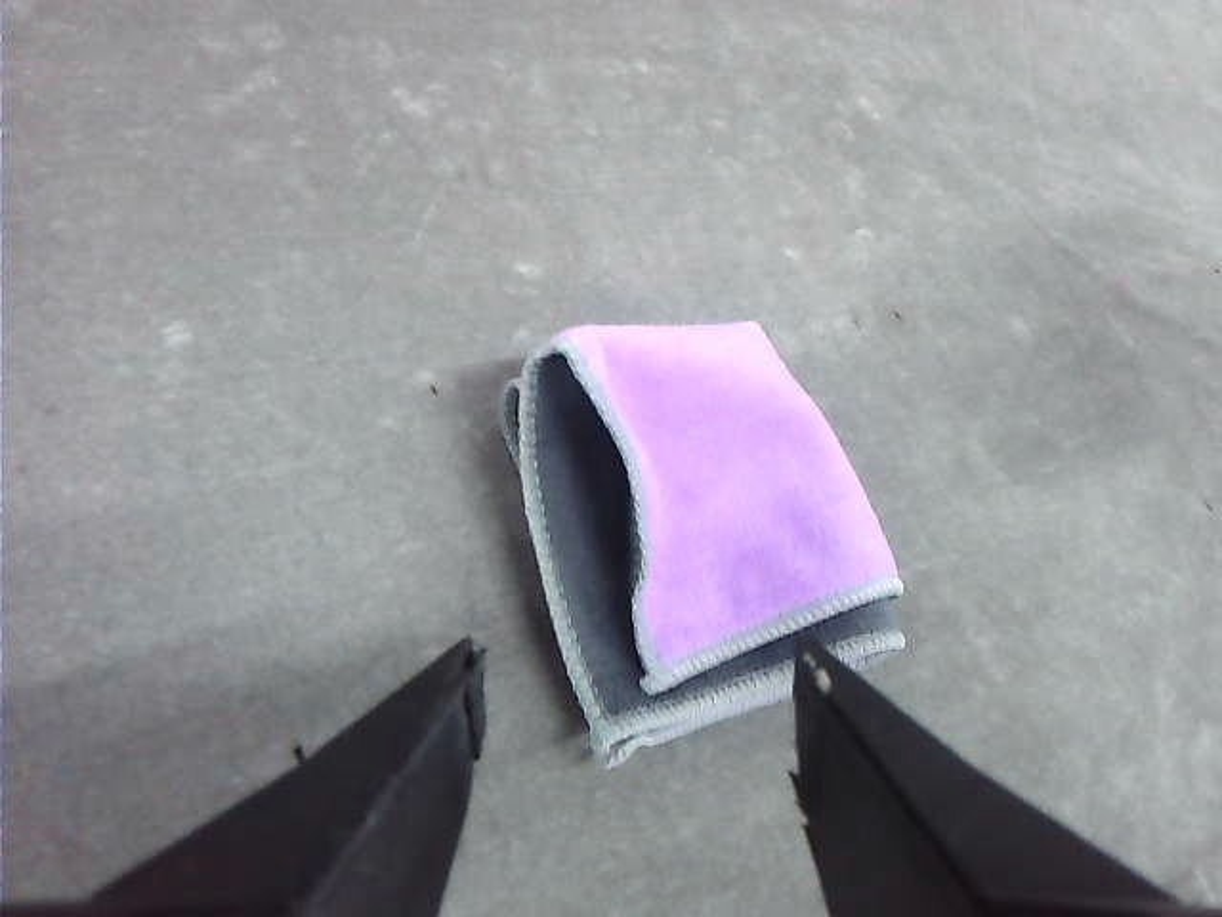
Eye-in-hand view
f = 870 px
Could you tell me the width of the cloth in m? 0.100
